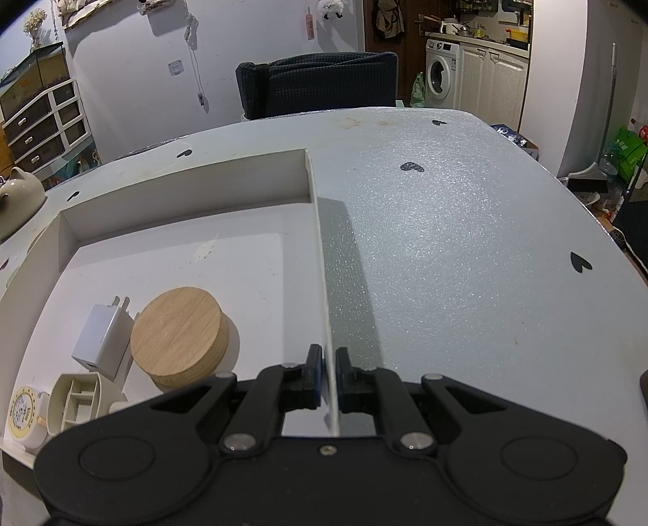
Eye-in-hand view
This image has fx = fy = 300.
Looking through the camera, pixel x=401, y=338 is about 6.9 inches away.
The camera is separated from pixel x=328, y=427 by 5.4 inches.
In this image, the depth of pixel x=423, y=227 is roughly 9.6 inches.
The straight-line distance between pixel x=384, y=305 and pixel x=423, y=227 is 3.6 inches.
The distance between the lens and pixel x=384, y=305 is 7.6 inches.
